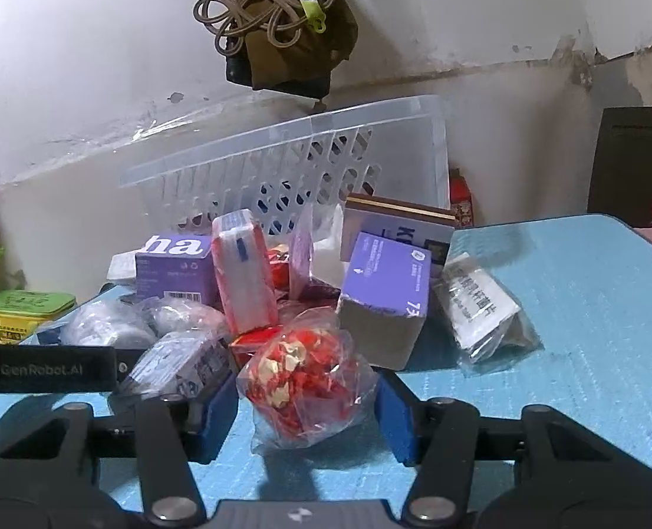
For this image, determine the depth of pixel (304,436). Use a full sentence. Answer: The distance from the camera to pixel (304,436) is 12.7 cm.
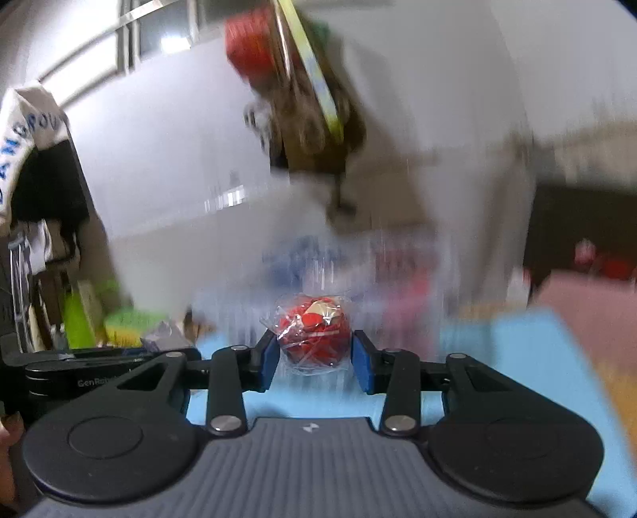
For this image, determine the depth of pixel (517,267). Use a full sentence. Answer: The distance from the camera to pixel (517,267) is 106.5 cm.
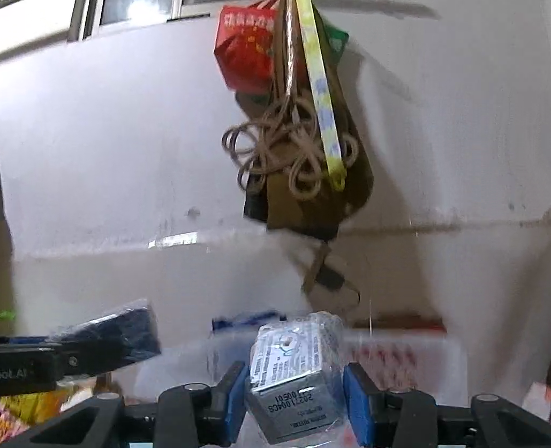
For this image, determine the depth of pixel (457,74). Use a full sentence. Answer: The distance from the camera to pixel (457,74) is 107.1 cm.
